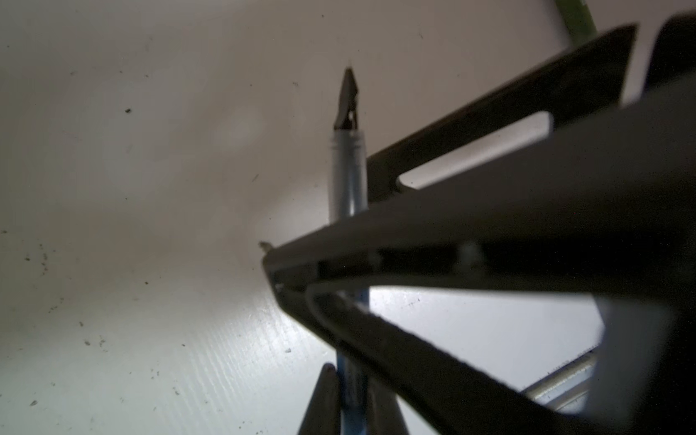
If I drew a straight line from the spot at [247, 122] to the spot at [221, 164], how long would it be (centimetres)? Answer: 2.4 cm
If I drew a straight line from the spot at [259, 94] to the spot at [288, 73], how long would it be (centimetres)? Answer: 1.8 cm
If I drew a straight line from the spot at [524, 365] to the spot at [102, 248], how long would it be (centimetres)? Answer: 25.8 cm
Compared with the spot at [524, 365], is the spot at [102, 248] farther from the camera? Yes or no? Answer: no
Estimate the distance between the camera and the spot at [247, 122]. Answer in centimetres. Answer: 14.1 cm
